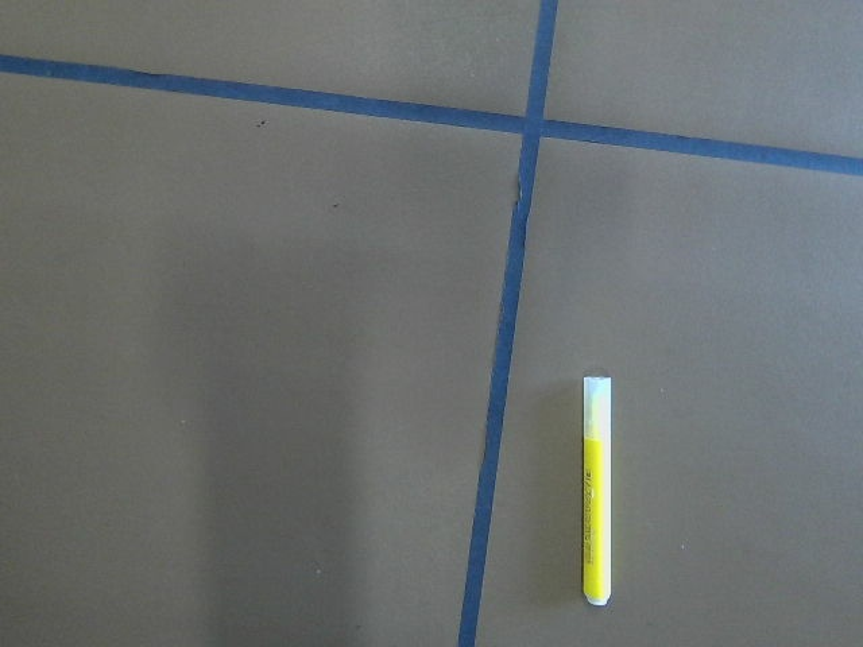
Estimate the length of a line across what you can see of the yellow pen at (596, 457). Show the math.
Real size ≈ 13.4 cm
Opposite edges: (596, 376), (596, 604)
Apparent size = 604 - 376 = 228 px
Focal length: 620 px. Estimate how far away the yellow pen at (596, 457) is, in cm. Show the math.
Distance from the camera = focal length · real size / apparent size = 620 · 13.4 / 228 = 36.4 cm
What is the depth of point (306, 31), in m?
0.37
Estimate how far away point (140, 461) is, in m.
0.37
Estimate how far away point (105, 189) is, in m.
0.37
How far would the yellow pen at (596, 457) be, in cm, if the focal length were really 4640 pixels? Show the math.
Distance from the camera = focal length · real size / apparent size = 4640 · 13.4 / 228 = 272.7 cm
